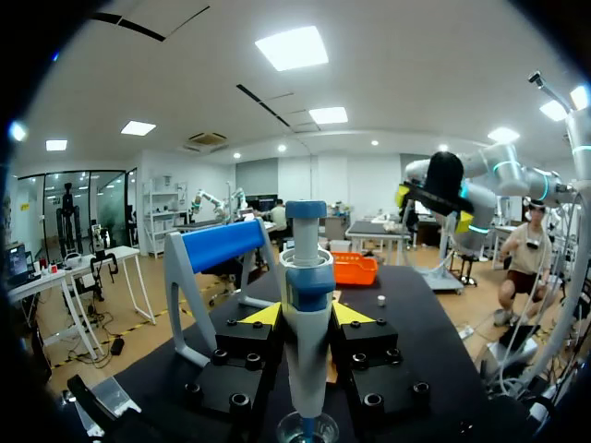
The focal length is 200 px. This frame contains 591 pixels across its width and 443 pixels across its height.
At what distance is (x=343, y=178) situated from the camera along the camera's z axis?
525.7 centimetres

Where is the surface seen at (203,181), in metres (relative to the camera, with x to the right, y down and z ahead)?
(-2.961, -1.451, 5.027)

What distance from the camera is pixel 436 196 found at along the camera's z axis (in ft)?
0.899

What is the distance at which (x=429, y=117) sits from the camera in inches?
98.83

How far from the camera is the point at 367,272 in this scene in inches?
27.47

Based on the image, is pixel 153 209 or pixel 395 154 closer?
pixel 153 209

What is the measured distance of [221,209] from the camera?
2.786 meters

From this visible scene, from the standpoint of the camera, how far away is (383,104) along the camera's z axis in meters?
2.439

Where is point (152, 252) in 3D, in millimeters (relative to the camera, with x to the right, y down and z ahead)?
(-3574, 496, 3554)

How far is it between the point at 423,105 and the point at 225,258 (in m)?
3.353

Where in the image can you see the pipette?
[307, 278]

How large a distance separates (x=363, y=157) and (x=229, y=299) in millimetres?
5375

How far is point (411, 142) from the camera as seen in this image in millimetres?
3814

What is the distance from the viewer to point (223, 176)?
19.157ft

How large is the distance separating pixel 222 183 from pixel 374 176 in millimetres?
4658

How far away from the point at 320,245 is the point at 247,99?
9.829 ft

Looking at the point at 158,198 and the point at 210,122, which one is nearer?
the point at 210,122

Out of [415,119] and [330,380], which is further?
[415,119]
